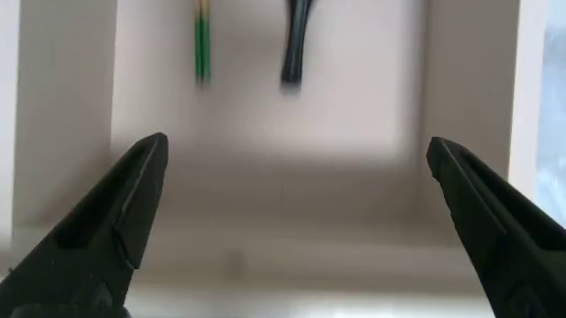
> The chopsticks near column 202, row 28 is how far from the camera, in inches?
14.1 in from the camera.
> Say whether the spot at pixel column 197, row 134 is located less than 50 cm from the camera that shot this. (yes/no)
yes
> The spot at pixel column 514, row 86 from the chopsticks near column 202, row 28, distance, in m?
That's roughly 0.284 m.
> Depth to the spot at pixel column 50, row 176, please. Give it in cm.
Depth: 26.0 cm.
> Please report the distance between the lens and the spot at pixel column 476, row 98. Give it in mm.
Looks like 286 mm.
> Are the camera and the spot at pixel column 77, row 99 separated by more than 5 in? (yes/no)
yes
